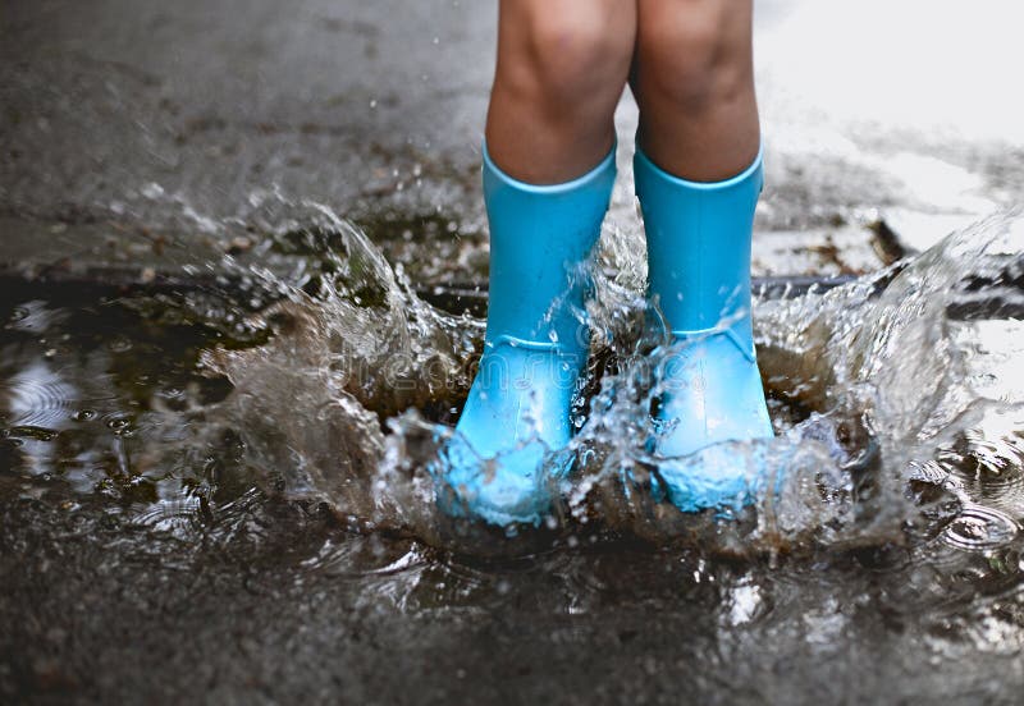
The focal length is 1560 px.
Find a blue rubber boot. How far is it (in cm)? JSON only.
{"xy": [526, 347], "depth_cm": 105.2}
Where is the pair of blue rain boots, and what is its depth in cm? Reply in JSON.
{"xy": [557, 338], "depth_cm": 105.6}
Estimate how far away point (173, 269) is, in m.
1.322
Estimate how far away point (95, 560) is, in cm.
96.9
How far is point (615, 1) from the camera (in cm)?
94.0
